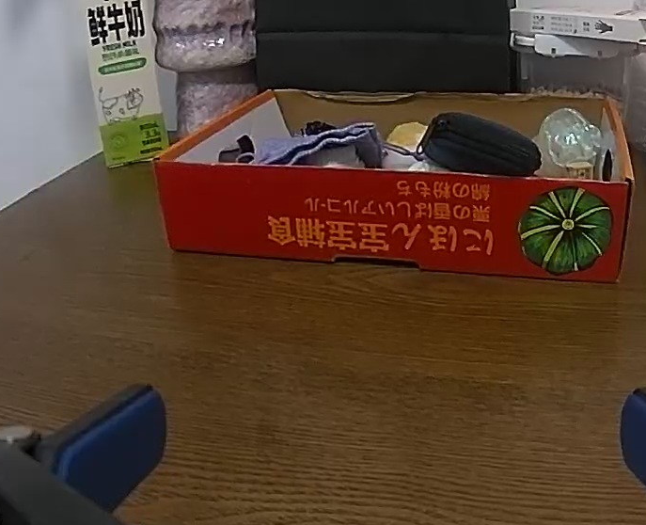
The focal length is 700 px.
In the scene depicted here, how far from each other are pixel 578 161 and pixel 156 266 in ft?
1.124

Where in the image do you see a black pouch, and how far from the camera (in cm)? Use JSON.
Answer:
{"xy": [482, 143], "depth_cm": 39.8}

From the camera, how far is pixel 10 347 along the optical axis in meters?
0.412

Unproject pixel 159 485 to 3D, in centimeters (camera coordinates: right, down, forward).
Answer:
(-7.5, 10.0, 29.7)

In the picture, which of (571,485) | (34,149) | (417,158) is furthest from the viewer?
(34,149)

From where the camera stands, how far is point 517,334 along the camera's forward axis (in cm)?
38.2

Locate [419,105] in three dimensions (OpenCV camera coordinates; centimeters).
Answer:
(8.9, -14.5, 63.4)

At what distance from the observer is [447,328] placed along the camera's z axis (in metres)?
0.397

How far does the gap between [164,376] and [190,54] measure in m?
0.416

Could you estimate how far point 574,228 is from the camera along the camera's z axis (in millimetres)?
410

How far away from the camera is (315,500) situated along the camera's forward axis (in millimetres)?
284

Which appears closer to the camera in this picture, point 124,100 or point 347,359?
point 347,359

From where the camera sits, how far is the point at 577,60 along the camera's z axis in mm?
586

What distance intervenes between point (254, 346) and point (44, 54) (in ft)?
2.303

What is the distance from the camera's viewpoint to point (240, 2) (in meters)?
0.670

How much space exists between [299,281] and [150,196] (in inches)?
9.39

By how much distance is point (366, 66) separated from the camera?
0.647m

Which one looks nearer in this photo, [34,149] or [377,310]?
[377,310]
